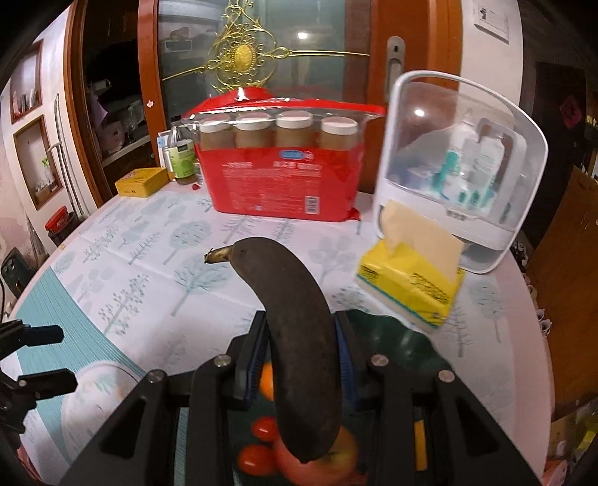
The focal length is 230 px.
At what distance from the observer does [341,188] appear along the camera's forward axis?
0.358 meters

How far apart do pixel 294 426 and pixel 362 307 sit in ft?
0.712

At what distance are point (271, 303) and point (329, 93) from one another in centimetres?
51.8

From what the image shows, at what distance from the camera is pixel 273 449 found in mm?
140

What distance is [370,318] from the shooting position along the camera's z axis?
24.1 centimetres

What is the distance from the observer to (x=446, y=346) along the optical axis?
230 millimetres

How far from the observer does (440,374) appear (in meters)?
0.065

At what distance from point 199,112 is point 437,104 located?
38.6 centimetres

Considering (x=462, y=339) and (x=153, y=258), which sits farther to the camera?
(x=153, y=258)

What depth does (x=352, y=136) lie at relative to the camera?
11.57 inches

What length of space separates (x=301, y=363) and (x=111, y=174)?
62.28 inches

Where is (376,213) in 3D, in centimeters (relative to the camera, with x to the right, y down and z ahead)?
(12.3, -7.0, 34.6)

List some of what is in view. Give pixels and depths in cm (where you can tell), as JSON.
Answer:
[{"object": "yellow tissue pack", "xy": [411, 283], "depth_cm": 24.2}, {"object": "blackened banana", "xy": [295, 310], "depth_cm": 10.5}, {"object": "dish", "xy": [392, 332], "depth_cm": 22.9}, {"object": "white clear-fronted storage case", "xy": [459, 168]}]

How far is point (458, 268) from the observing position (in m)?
0.257

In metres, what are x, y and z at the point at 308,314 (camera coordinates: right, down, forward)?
(0.004, 0.026, 0.103)

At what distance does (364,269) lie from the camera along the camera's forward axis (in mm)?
284

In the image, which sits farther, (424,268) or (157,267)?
(157,267)

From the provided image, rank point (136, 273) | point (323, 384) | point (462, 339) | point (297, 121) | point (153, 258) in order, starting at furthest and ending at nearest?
point (153, 258)
point (136, 273)
point (297, 121)
point (462, 339)
point (323, 384)
